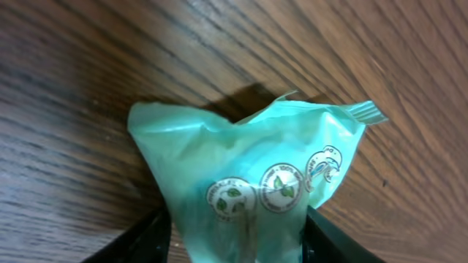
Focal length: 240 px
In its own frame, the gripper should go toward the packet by 4 millimeters to the right and 28 millimeters up.
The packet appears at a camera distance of 75 millimeters.
